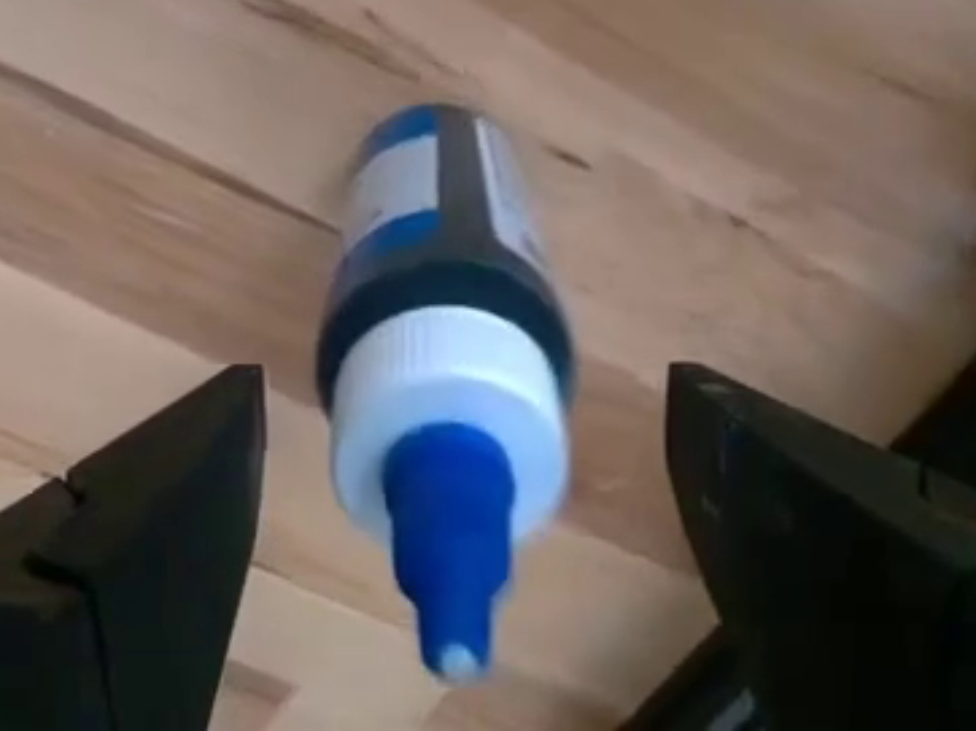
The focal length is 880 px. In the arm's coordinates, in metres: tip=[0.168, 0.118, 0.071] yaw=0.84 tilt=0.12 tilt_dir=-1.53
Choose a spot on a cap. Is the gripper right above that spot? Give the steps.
Cap: at (446, 465)
Where the gripper would land: (468, 396)
Gap right in the image ≈ -0.003 m
Gap up in the image ≈ 0.006 m (as if seen from straight overhead; perspective puts the point's pixel below the landing spot)
Image right, in the arm's axes = (cos(yaw), sin(yaw)) = (cos(0.84), sin(0.84)) = (0.667, 0.745)
Image up, in the arm's axes = (-sin(yaw), cos(yaw)) = (-0.745, 0.667)
Move = gap right · image right + gap up · image up = -0.003 · (0.667, 0.745) + 0.006 · (-0.745, 0.667) = (-0.006, 0.002) m
Target = tip + move = (0.168, 0.118) + (-0.006, 0.002) = (0.162, 0.120) m
Distance to move = √((-0.006)² + 0.002²) = 0.006 m
Lined up (within 0.02 m)? 0.006 < 0.02, so yes
